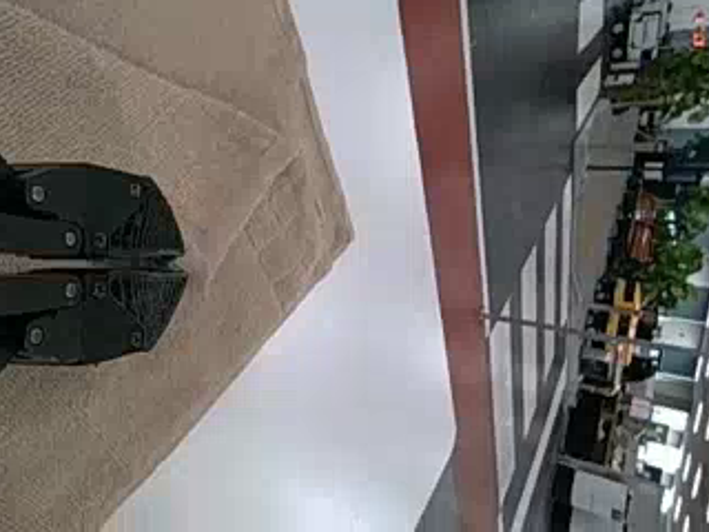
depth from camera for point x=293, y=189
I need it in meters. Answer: 0.367 m
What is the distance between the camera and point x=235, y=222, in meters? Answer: 0.326 m
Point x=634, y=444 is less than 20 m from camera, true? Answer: Yep
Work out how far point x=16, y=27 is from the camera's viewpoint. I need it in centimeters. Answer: 21.5 cm
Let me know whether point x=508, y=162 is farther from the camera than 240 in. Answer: Nope
